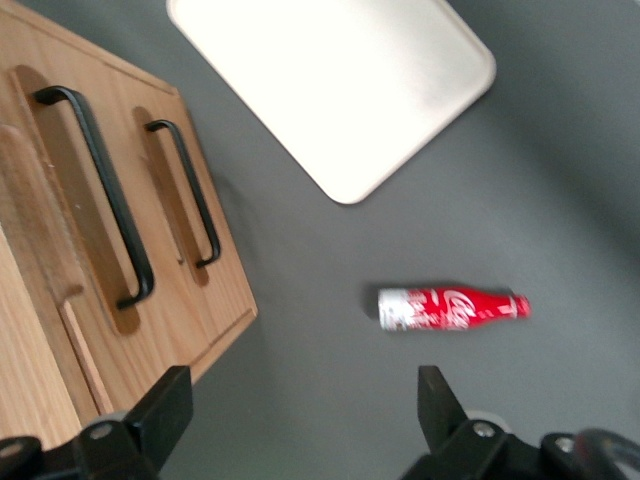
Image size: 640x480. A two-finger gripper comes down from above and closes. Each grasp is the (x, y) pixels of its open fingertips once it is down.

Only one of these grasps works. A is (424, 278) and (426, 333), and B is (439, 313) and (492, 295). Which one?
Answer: A

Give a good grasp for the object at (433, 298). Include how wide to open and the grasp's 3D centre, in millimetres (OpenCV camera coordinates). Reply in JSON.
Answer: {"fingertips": [[447, 333], [452, 277]], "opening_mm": 80, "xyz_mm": [170, 88, 519]}

